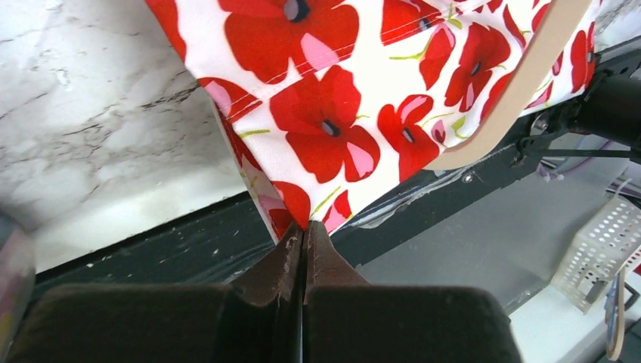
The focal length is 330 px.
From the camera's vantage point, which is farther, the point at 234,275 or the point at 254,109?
the point at 234,275

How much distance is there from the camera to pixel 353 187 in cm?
15.1

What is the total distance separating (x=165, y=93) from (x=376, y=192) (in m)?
0.110

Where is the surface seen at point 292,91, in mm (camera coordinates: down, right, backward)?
(-39, -13, -135)

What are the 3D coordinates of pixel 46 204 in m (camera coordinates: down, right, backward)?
(0.009, -0.128, -0.149)

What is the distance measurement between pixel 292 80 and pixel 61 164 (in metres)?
0.110

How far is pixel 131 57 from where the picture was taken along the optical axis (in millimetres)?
137

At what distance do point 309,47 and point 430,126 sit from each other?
101mm

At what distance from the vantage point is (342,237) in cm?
27.2

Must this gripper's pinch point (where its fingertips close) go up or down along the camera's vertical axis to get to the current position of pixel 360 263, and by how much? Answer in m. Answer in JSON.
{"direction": "down", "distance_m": 0.054}

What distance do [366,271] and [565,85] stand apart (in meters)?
0.253

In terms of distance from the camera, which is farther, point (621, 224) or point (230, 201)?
point (621, 224)

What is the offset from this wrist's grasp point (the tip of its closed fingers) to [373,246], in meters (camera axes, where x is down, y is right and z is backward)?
(0.038, 0.054, -0.153)

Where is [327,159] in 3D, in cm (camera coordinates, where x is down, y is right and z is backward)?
(-1.1, 0.2, -13.9)

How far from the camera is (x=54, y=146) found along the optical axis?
5.47 inches

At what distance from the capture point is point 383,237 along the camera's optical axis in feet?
0.995

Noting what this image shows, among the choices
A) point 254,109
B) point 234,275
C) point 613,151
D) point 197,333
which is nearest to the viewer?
point 197,333

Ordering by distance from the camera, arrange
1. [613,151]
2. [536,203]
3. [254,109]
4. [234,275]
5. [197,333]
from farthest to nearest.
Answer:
[536,203] → [613,151] → [234,275] → [254,109] → [197,333]

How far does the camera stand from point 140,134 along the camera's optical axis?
15.4 cm

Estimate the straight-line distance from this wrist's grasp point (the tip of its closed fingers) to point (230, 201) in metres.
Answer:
0.073

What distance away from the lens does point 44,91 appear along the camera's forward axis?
0.128 metres

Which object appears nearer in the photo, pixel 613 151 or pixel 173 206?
pixel 173 206

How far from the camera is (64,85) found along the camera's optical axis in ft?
0.427

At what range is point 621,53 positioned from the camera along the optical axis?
358 mm

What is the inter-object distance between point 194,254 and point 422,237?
0.231 m

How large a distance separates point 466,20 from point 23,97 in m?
0.213

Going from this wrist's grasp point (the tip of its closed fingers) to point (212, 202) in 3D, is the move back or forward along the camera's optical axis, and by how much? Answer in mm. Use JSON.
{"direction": "forward", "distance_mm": 45}
